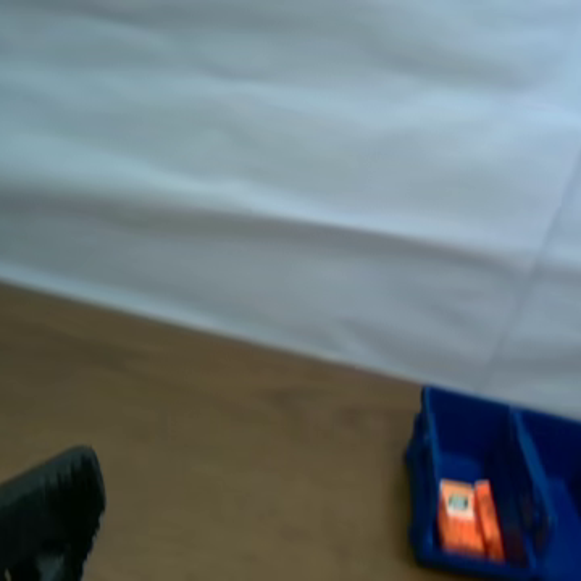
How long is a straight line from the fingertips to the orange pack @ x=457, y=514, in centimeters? 40.8 centimeters
